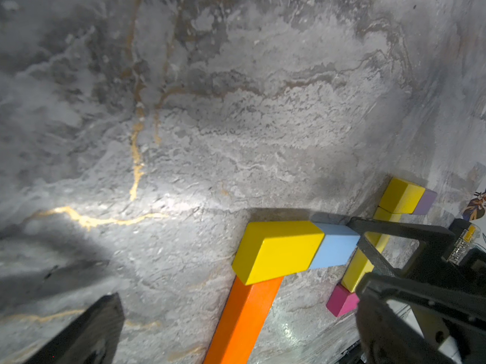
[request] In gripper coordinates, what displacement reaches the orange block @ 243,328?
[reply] 0.3cm to the right, then 7.1cm down, then 3.8cm forward
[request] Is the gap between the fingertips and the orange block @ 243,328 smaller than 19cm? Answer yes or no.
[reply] Yes
